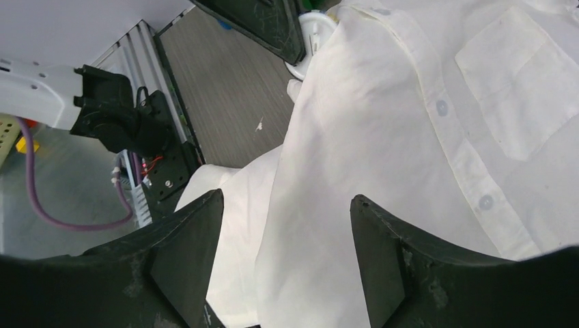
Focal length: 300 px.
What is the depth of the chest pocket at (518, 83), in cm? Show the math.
Real size ≈ 12.5 cm
Edge pixels: (477, 34), (558, 129)
Apparent size = √((558 − 477)² + (129 − 34)²) = 125 px
Distance = focal length × real size ÷ apparent size = 300 × 12.5 ÷ 125 = 30.0 cm
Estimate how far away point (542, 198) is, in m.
0.26
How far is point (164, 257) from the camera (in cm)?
8.1
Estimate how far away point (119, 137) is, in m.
0.39
